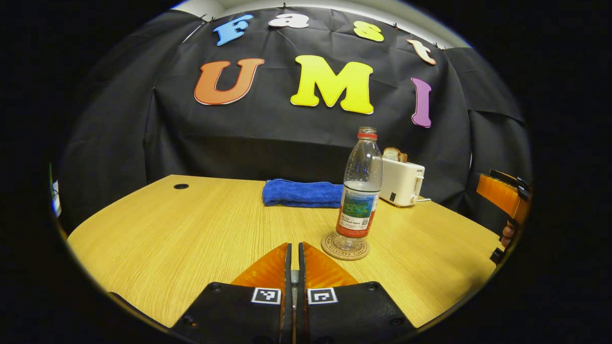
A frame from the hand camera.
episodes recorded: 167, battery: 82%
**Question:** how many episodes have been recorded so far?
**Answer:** 167 episodes

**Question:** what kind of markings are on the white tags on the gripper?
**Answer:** black and white square patterns

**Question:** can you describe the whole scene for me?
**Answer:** a gripper with orange fingers points at a light wooden table with a clear bottle on a round coaster, a blue towel and a white toaster. behind it there's a black cloth backdrop with colourful letters spelling fast umi. part of another orange gripper shows at the right edge.

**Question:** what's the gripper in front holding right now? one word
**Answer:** nothing

**Question:** Find the difference in distance from the camera, point (247, 72) versus the round coaster at (346, 254). Answer in cm. Roughly is fine.
**Answer:** I'd say 33 centimetres.

**Question:** Report the depth value at the wooden table at (177, 232). Answer in cm. Roughly is fine.
**Answer:** Close to 20 centimetres.

**Question:** Tell me how far it is between the wooden table at (177, 232) and the folded blue towel at (301, 193). Answer in cm. Roughly is fine.
**Answer:** Somewhere around 32 centimetres.

**Question:** Need depth of point (171, 169) from the camera. Answer in cm. Roughly is fine.
**Answer:** It's about 53 centimetres away.

